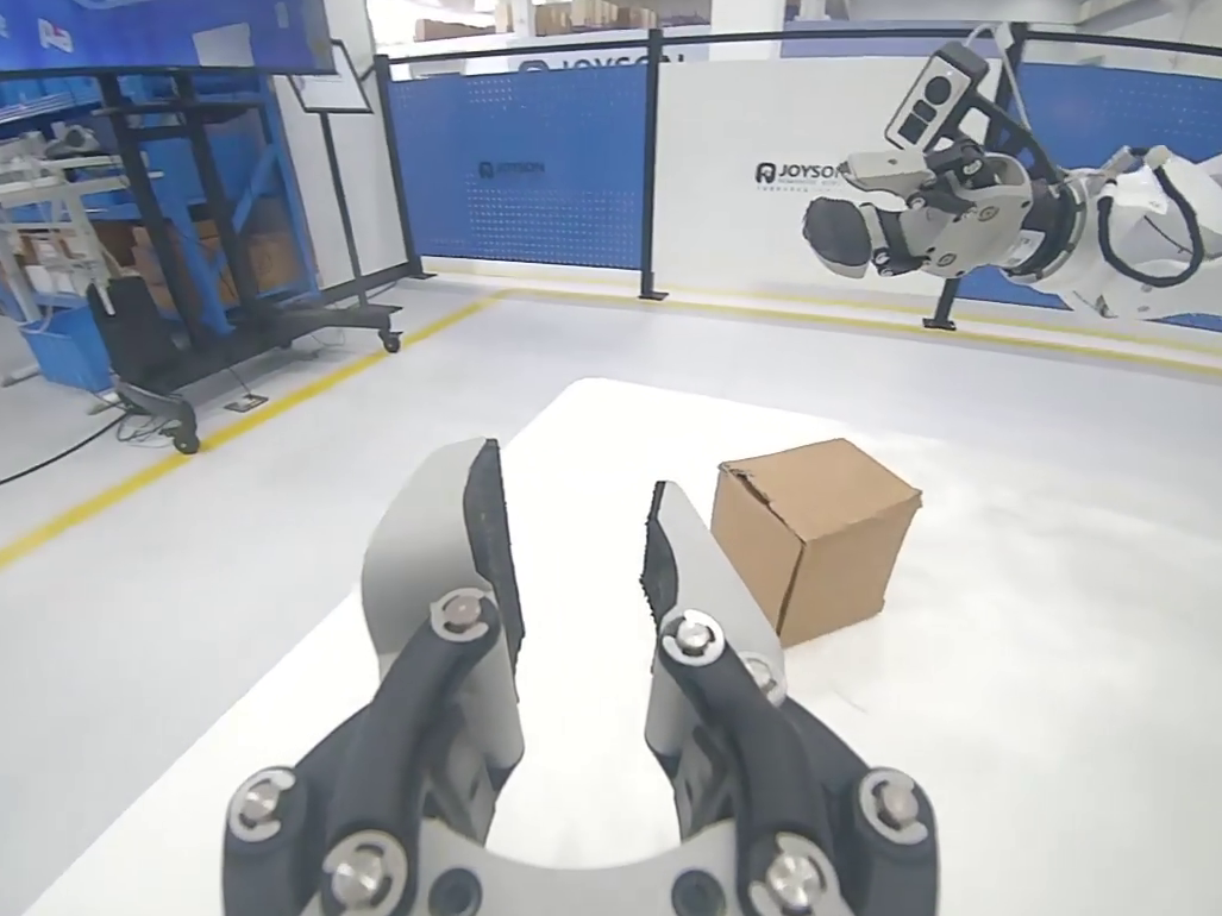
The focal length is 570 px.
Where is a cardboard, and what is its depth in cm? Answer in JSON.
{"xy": [812, 525], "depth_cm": 28.7}
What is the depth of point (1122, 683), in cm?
30.7
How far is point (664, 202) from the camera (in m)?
2.782
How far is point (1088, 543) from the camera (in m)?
0.413
